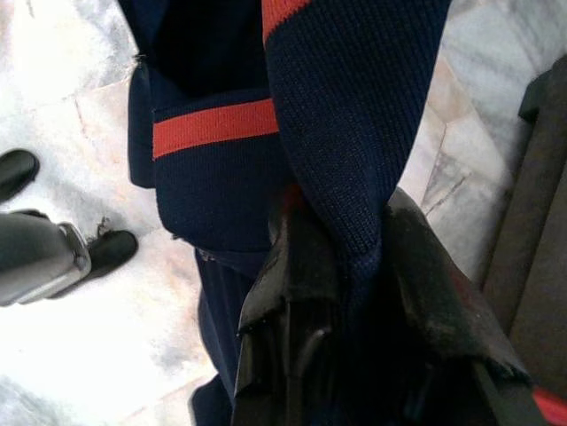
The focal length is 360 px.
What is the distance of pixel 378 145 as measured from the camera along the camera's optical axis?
0.206 feet

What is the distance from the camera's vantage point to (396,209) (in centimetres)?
7.0

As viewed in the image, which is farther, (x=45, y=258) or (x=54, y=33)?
(x=54, y=33)

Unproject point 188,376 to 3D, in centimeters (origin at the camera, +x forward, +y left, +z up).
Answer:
(71.3, 19.1, -33.7)

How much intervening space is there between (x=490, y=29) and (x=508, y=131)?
30.2 cm

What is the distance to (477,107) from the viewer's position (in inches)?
39.13

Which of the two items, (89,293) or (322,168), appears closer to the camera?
(322,168)

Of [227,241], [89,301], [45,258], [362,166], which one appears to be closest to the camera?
[362,166]

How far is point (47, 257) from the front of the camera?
1.106 feet

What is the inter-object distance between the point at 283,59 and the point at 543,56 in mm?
1349

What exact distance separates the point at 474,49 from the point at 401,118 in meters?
1.164

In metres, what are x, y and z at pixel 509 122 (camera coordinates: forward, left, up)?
(1.017, -0.641, 0.239)

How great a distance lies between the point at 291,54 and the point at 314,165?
19mm

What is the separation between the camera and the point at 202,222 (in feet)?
0.396

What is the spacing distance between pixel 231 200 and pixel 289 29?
0.212 ft

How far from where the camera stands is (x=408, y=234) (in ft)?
0.213

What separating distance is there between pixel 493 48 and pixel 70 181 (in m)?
1.140

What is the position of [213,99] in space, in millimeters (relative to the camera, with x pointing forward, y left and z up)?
(117, 23, 35)

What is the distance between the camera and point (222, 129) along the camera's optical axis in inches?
4.54

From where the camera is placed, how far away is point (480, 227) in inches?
37.64

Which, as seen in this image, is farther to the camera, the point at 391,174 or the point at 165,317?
the point at 165,317

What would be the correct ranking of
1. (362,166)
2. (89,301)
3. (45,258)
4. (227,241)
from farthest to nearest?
1. (89,301)
2. (45,258)
3. (227,241)
4. (362,166)

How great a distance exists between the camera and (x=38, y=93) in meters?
0.683
